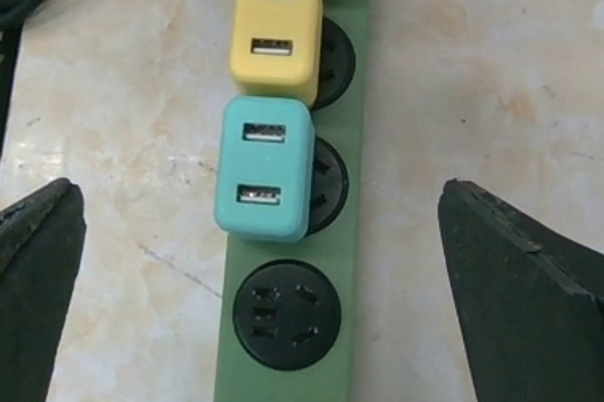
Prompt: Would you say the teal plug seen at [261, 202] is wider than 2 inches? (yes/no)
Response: no

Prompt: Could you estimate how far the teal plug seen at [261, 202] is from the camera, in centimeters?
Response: 19.9 centimeters

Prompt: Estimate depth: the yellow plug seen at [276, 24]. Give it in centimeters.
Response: 20.9 centimeters

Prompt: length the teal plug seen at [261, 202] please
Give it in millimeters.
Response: 41 millimeters

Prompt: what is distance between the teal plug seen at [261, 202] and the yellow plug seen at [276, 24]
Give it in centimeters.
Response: 5.3 centimeters

